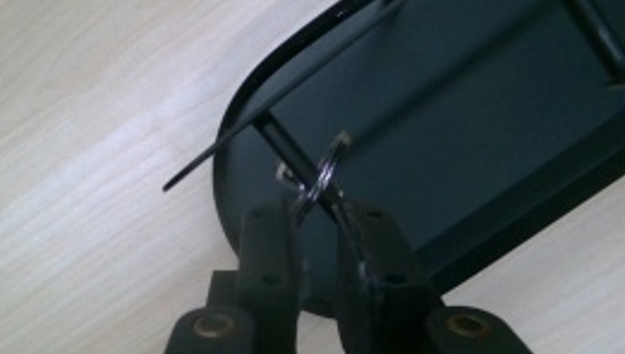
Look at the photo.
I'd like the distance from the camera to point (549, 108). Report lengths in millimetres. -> 300
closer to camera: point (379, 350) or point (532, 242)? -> point (379, 350)
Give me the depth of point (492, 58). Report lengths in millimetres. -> 295
